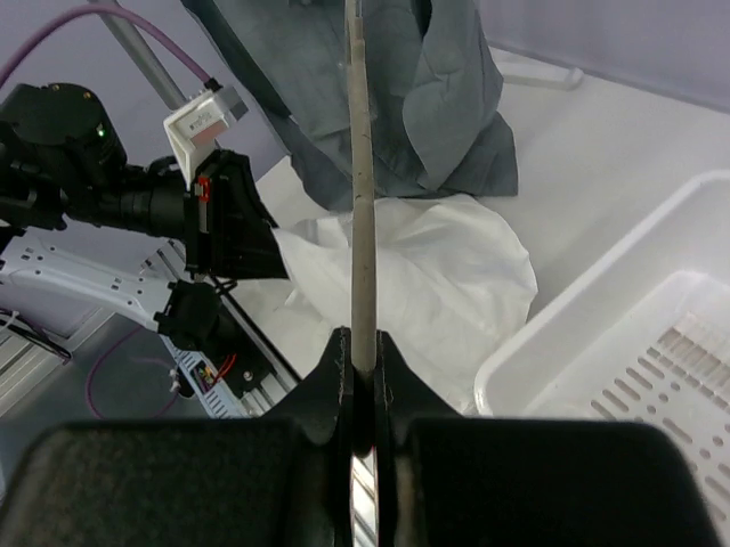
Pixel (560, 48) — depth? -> Estimated at 80.5 cm.
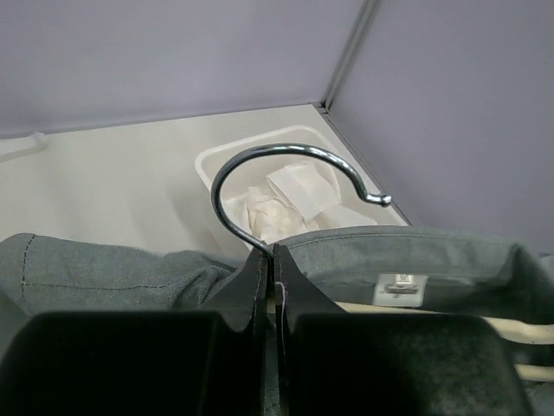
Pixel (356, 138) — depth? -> Estimated at 102.1 cm.
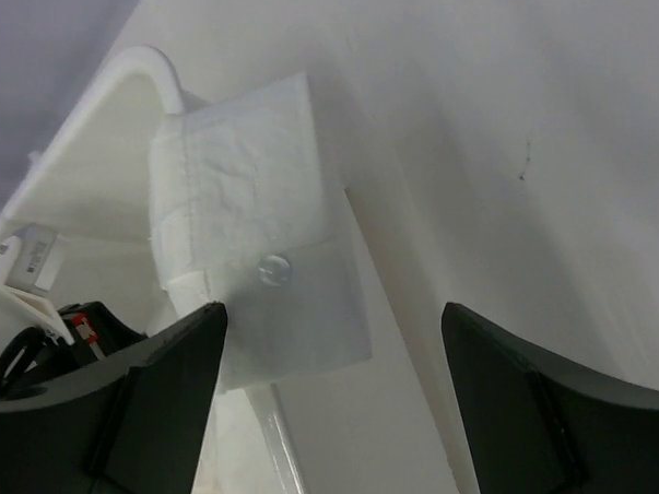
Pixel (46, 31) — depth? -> Estimated at 52.0 cm.
